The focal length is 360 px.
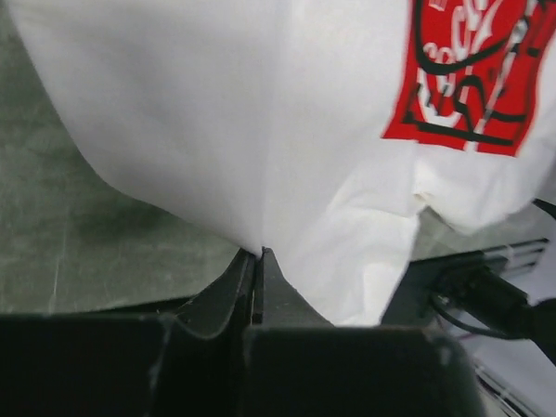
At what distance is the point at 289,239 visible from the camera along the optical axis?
23.7 centimetres

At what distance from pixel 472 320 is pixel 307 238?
1.241ft

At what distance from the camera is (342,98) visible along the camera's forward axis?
21.1 centimetres

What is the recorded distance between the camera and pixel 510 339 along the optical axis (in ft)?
1.389

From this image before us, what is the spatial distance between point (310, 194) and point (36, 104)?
0.151m

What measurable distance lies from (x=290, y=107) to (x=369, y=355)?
177 mm

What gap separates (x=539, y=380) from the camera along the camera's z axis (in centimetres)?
67.3

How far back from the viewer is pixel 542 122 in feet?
1.221

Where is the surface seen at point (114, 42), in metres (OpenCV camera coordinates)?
(-0.061, -0.062, 0.134)

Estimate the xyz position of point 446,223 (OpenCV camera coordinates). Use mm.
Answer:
(174, 15, 376)

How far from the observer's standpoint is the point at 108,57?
0.135 m

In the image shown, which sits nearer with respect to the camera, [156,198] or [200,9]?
[200,9]

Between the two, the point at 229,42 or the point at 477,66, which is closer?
the point at 229,42

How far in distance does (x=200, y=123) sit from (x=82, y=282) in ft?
0.317

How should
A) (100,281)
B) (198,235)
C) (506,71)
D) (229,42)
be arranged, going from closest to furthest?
(229,42)
(100,281)
(198,235)
(506,71)

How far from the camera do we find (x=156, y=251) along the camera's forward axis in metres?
0.191

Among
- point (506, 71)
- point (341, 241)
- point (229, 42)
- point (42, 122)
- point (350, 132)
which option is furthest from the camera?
point (506, 71)

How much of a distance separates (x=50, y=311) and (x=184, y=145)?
0.103m

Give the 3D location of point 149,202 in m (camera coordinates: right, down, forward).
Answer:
(-0.060, -0.003, 0.169)

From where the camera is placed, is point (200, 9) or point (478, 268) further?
point (478, 268)

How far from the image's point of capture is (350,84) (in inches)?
8.23

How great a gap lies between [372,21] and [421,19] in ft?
0.140

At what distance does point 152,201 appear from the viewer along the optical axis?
168 millimetres
